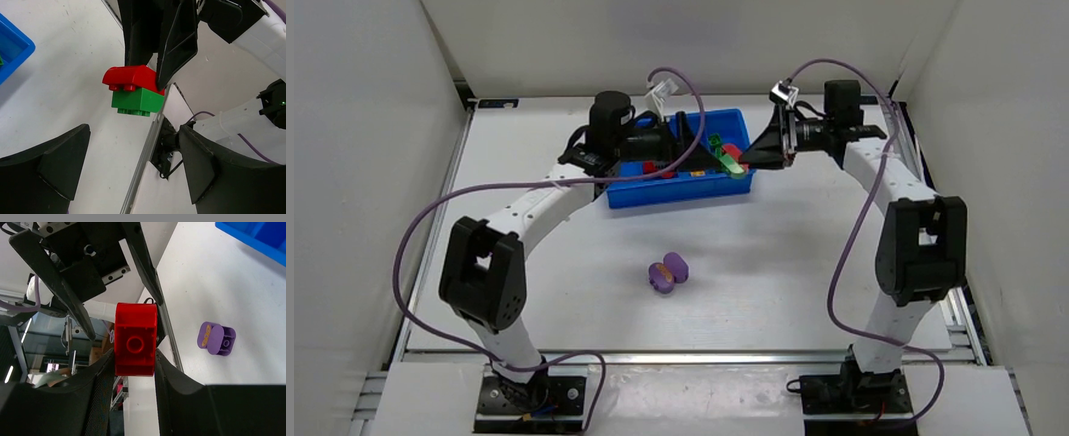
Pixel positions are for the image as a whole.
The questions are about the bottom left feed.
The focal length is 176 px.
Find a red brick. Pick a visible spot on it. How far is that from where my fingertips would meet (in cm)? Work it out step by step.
Where the fingertips would meet: pixel (135, 351), depth ≈ 14.9 cm
Red brick: pixel (135, 338), depth ≈ 13.5 cm
Ahead = object depth − fingertip depth = 13.5 − 14.9 = -1.4 cm
Right of the fingertips ≈ 0.1 cm
Down from the fingertips ≈ -1.1 cm
Distance = √(ahead² + right² + down²) = √((-1.4)² + 0.1² + (-1.1)²) = 1.8 cm
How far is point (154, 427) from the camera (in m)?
0.63
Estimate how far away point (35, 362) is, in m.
4.84
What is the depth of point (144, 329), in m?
0.13
